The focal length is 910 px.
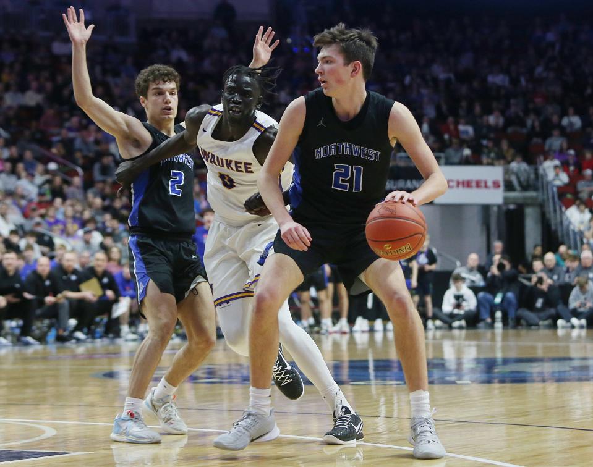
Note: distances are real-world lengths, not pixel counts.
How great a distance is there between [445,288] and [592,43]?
1401 centimetres

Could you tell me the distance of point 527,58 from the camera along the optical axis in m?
27.9

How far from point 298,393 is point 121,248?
1100 cm

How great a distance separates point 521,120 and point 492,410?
19.8 metres

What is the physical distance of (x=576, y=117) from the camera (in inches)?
959

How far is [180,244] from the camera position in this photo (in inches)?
211

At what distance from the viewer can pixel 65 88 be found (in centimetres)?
2203

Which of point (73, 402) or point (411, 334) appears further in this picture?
point (73, 402)

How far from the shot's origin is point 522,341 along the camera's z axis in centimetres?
1221

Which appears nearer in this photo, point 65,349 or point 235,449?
point 235,449

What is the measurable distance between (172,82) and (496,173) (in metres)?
15.8

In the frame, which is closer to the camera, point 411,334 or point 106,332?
point 411,334

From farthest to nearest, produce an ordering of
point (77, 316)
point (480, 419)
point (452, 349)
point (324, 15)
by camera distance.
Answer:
point (324, 15)
point (77, 316)
point (452, 349)
point (480, 419)

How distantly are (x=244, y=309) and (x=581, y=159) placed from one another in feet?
61.7

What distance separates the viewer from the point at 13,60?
22.9m

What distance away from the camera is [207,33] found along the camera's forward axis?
27016mm

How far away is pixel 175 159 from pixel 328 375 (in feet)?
5.32

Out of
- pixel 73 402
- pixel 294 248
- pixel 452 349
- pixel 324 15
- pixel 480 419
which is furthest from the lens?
pixel 324 15

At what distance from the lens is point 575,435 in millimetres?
4512

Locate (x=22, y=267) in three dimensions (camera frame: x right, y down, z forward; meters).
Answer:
(-4.19, 0.52, 13.85)

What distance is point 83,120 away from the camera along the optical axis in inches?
836

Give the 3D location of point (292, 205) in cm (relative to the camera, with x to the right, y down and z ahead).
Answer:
(-2, -14, 466)

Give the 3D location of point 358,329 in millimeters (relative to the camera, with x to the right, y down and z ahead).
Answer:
(1074, 1670, 15727)
